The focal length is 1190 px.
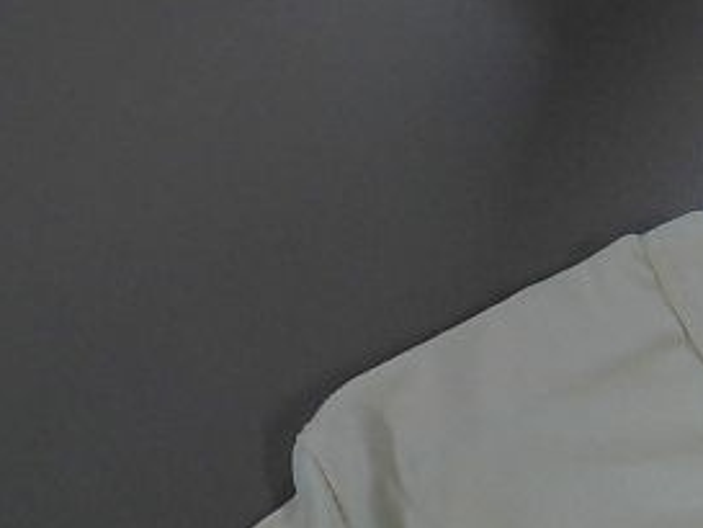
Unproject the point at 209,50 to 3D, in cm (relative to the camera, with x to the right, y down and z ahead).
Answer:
(-4.8, -7.2, 40.8)

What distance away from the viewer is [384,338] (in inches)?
13.62

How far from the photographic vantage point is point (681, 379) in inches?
13.11

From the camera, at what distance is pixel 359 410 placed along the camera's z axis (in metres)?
0.330

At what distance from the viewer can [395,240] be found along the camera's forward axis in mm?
363

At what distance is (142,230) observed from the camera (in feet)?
1.218

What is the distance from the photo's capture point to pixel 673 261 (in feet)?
1.152

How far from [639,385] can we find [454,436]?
52 mm

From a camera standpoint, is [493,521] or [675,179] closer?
[493,521]

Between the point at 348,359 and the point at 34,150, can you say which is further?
the point at 34,150

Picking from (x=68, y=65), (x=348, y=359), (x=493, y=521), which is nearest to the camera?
(x=493, y=521)

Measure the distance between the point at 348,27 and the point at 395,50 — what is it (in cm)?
1.9

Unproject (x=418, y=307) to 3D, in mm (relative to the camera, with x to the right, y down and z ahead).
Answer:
(19, 13, 351)

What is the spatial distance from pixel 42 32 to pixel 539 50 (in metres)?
0.170

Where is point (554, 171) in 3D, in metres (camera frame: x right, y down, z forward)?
(0.060, -0.027, 0.372)

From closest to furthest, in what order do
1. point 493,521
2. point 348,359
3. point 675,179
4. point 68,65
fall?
point 493,521 → point 348,359 → point 675,179 → point 68,65

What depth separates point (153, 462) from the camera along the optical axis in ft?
1.081

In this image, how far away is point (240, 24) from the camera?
1.353 feet

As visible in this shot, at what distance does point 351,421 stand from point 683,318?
96 millimetres

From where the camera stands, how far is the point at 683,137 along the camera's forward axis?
0.376 metres

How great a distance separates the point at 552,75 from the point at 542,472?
0.134 m

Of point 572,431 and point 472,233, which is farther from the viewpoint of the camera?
point 472,233

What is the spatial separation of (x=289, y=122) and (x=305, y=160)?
17 millimetres
